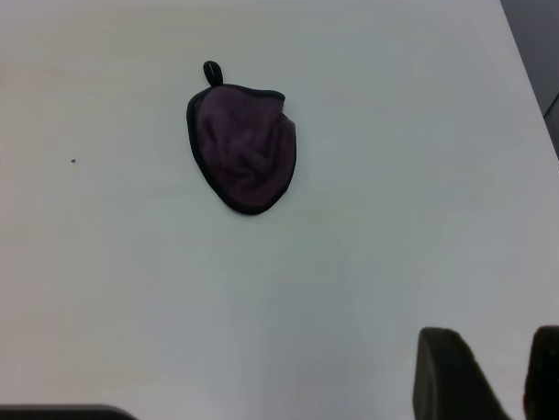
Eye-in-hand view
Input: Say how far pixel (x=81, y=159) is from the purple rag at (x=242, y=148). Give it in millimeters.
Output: Estimated: 168 millimeters.
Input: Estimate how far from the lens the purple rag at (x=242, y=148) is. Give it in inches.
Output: Looks like 22.7 inches.
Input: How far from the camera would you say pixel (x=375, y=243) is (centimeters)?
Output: Looks like 55.2 centimeters.
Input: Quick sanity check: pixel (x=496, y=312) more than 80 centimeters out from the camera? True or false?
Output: false
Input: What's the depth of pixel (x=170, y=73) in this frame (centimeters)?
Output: About 64.9 centimeters.
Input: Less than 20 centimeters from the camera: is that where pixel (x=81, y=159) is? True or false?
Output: false
